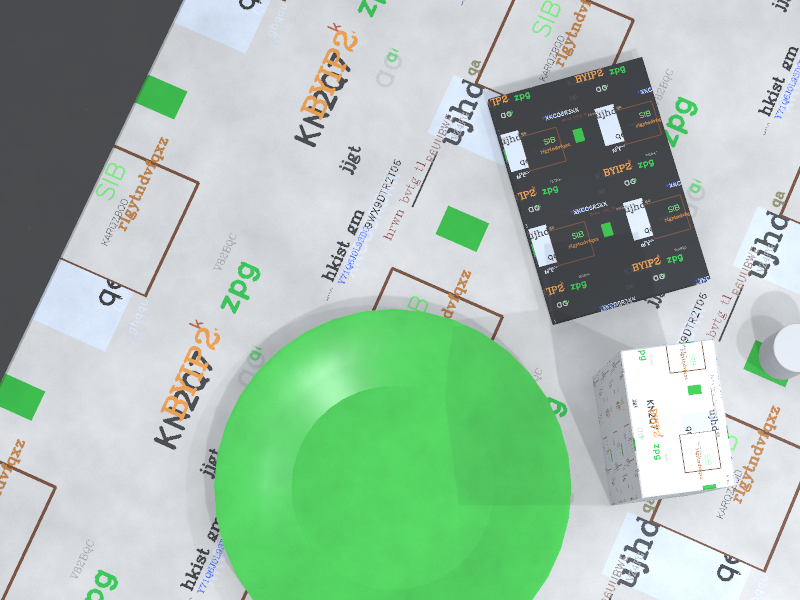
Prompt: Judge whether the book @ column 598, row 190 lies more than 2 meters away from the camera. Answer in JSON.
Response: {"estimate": false}

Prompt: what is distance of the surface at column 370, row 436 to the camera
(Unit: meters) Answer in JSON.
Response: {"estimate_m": 1.32}

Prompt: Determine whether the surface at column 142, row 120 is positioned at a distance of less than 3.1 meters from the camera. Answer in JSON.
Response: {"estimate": true}

